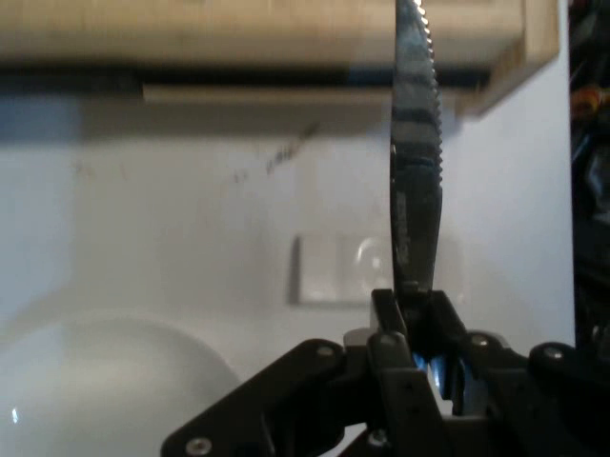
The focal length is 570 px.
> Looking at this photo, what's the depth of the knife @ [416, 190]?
17.7 centimetres
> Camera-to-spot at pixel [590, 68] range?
64.8 centimetres
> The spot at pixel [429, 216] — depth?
17.8 centimetres
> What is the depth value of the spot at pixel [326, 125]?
38.1 centimetres
